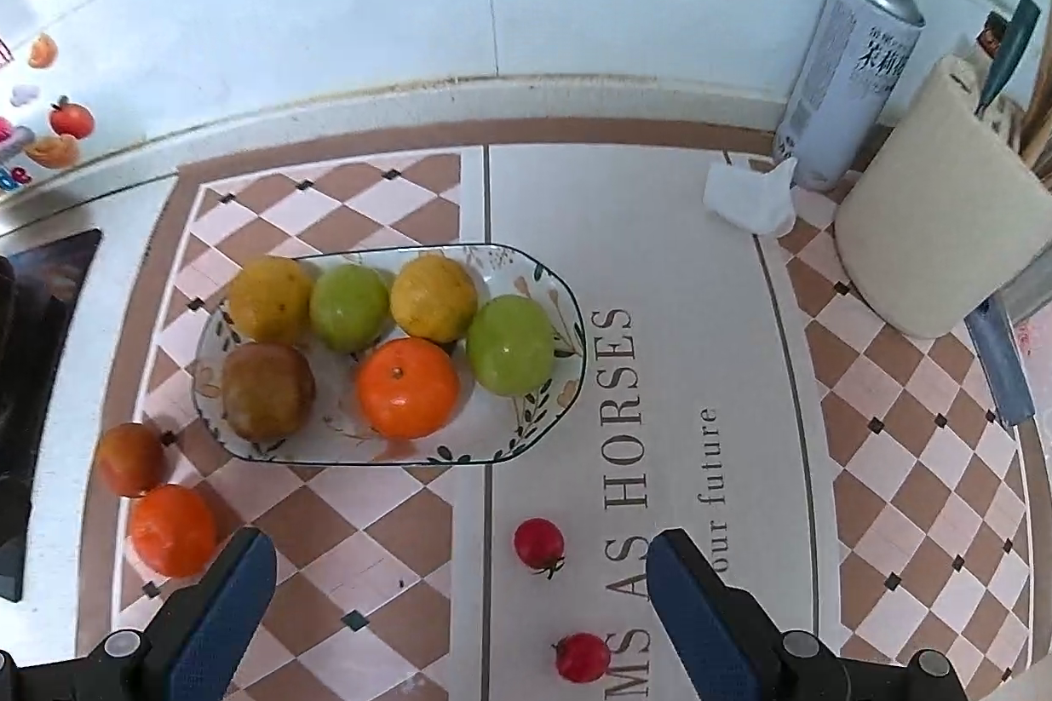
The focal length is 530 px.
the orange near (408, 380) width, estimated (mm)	59
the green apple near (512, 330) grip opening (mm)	51
